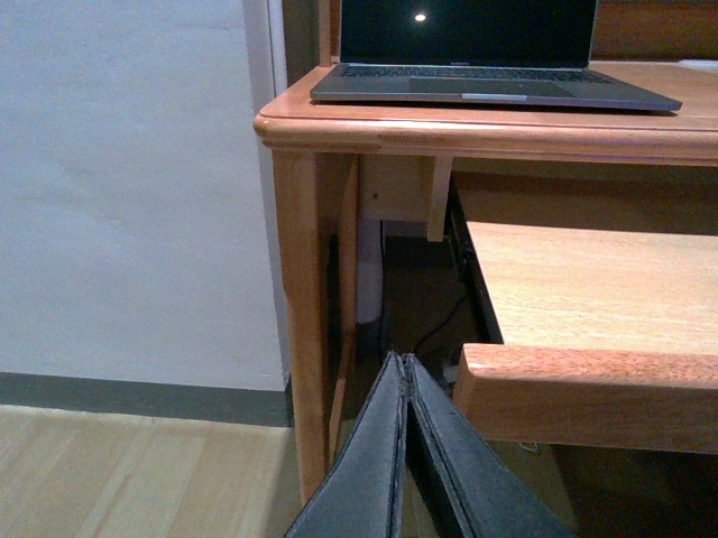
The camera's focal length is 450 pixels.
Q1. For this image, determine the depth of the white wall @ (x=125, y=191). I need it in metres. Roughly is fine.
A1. About 0.69m

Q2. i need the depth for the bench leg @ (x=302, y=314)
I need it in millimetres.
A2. About 442mm

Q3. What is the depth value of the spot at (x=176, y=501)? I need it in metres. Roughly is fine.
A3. About 0.82m

